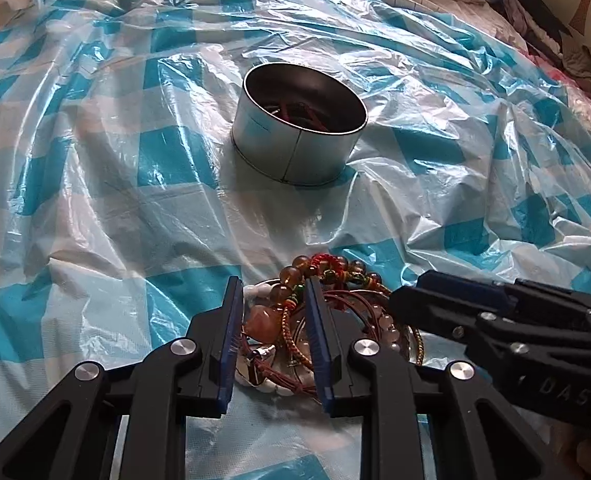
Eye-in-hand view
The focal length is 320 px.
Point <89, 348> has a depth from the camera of 109mm.
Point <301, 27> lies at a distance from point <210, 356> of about 471mm.
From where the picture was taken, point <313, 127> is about 252mm away.
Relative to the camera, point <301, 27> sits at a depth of 398mm.
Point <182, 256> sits 167mm from the camera.
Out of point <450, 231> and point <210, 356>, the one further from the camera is point <450, 231>.
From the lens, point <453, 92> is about 364mm away.
